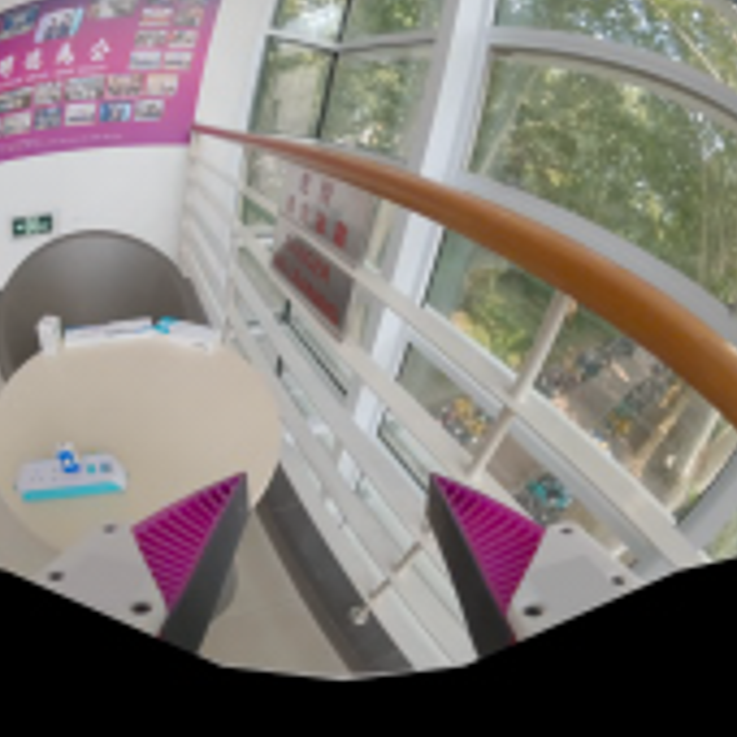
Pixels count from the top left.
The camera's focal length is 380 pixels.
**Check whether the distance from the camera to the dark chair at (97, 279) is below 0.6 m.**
No.

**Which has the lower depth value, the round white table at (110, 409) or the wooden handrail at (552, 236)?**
wooden handrail

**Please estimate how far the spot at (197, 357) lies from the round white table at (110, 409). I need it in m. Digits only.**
0.239

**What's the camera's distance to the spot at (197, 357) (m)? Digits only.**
0.763

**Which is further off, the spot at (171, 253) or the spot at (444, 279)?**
spot at (171, 253)

